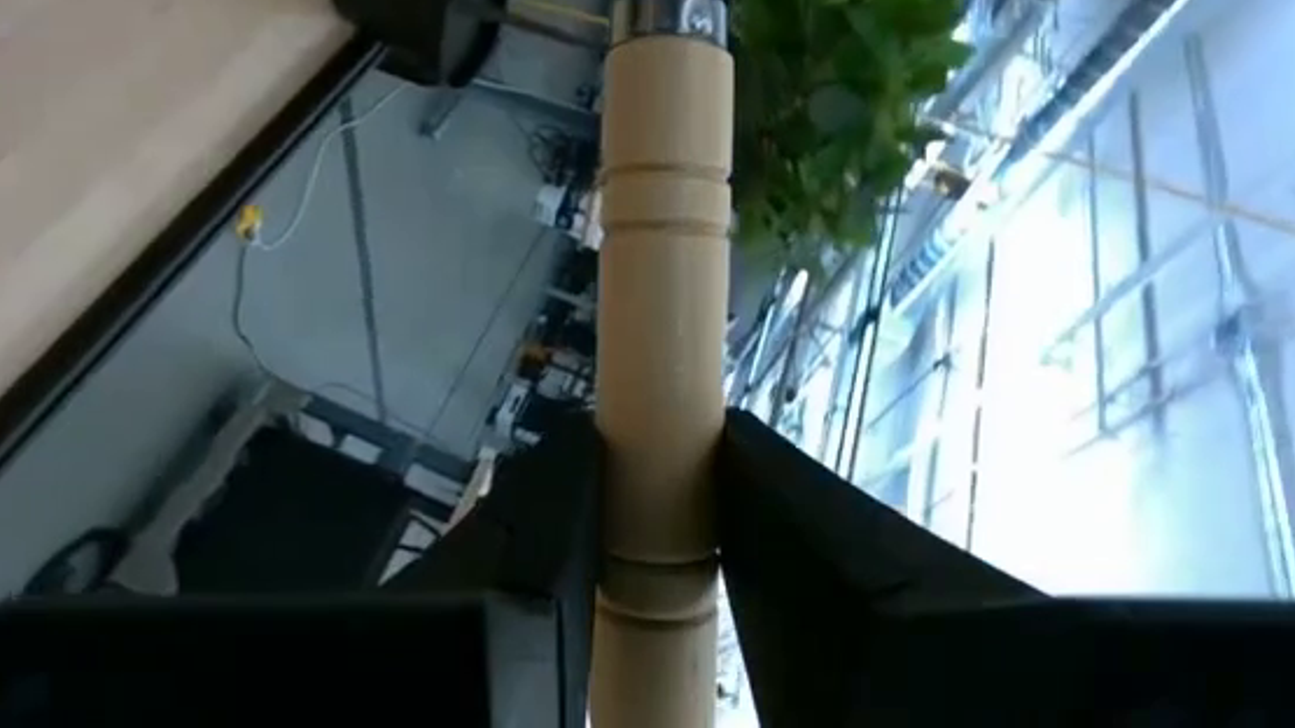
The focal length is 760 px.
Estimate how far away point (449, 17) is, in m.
0.516
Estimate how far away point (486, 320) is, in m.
5.242
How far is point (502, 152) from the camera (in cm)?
426.2
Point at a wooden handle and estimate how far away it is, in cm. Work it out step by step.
Position in the image: (668, 108)
Opposite edges: (597, 381), (718, 384)
Size in pixels = sqrt((718 - 597)^2 + (384 - 381)^2) = 121 px
Actual size ≈ 1.5 cm
Depth = focal length * actual size / size in pixels = 760 * 1.5 / 121 = 9.4 cm
